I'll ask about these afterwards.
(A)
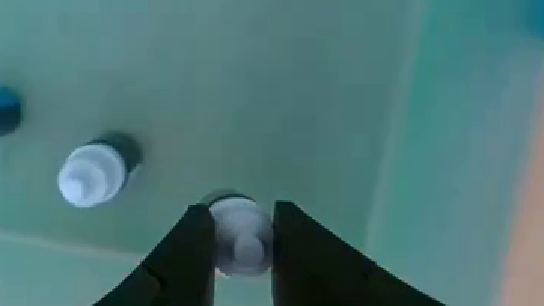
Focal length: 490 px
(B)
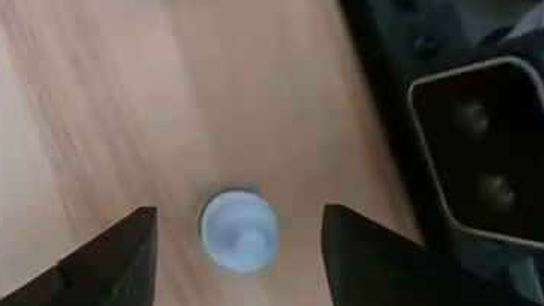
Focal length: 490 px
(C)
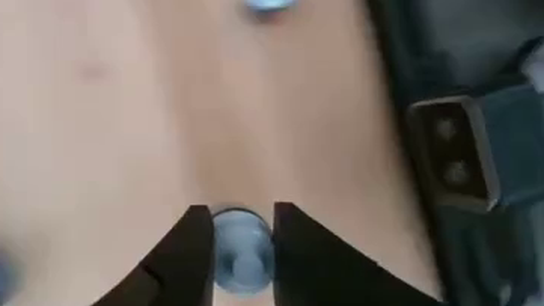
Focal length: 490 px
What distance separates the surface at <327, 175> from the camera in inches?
9.1 inches
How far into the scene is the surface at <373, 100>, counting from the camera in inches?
9.2 inches
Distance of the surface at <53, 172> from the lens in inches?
8.4 inches
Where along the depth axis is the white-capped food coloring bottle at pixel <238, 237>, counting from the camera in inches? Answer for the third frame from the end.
4.1 inches
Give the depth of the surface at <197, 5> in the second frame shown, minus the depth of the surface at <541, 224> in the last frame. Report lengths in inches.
-4.1 inches
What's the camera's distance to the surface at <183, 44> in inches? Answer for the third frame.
8.7 inches
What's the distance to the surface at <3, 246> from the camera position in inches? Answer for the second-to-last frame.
5.1 inches
